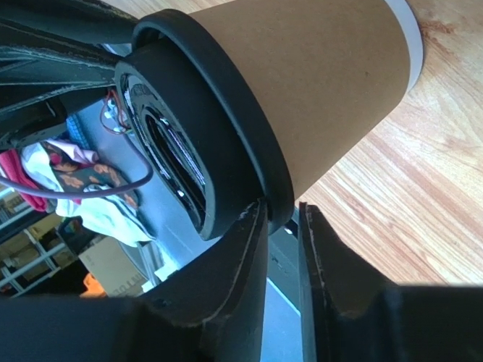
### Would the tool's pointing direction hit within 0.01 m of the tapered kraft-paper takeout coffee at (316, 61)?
No

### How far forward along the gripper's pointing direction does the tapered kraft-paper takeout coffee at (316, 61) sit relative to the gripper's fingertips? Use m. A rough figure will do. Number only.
0.05

